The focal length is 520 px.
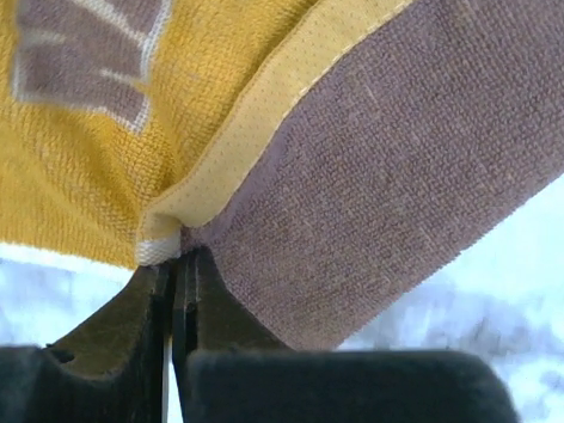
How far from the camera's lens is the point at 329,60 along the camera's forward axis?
126 millimetres

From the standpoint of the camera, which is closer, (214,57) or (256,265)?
(214,57)

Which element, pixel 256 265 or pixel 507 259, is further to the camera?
pixel 507 259

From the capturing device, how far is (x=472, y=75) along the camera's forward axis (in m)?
0.13

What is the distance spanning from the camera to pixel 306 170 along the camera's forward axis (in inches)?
5.62

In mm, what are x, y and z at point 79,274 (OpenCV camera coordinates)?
(-65, 20, 160)

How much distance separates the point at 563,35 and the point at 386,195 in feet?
0.18

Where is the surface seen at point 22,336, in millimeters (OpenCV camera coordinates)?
(-91, 44, 173)

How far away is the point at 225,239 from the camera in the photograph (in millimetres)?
150

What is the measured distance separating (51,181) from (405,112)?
9.6 cm

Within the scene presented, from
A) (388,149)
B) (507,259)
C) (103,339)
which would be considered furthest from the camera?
(507,259)

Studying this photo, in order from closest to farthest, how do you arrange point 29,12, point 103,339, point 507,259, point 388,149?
point 103,339 < point 29,12 < point 388,149 < point 507,259

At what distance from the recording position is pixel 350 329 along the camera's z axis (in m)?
0.17

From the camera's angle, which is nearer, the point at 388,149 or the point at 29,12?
the point at 29,12

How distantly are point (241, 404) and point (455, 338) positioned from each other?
0.17m

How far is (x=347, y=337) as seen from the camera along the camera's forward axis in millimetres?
168

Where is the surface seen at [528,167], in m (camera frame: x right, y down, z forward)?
(0.063, -0.012, 0.144)

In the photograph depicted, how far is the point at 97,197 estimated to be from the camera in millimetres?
137

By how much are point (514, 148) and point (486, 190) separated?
1.3cm

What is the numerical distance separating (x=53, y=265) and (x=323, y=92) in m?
0.10

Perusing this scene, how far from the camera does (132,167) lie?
135 millimetres

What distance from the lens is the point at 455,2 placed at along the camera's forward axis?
0.13 metres
